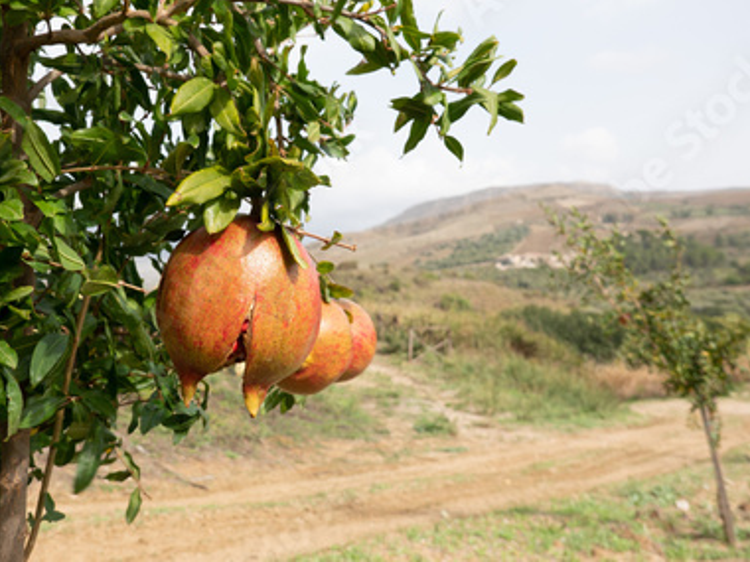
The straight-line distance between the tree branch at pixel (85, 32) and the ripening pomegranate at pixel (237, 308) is 23.7 centimeters.
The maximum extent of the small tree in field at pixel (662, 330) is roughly 166.5 centimeters.
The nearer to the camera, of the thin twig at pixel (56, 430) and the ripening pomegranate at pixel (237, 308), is the ripening pomegranate.
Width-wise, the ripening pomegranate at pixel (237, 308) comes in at 10.8 centimeters.
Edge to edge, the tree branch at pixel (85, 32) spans 1.0 centimeters.
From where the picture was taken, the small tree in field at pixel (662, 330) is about 324.5 centimeters away.
